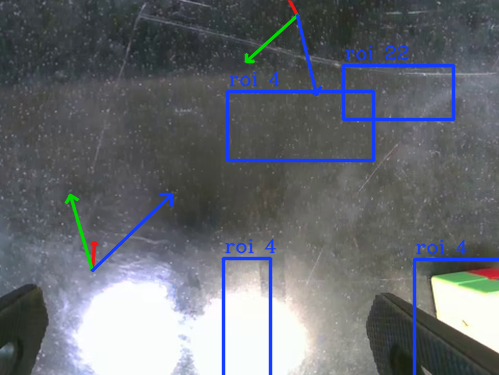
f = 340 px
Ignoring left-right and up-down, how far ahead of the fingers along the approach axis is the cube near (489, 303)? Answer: ~3.1 inches
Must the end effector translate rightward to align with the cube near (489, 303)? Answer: Yes
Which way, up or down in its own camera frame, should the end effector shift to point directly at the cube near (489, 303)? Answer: Down
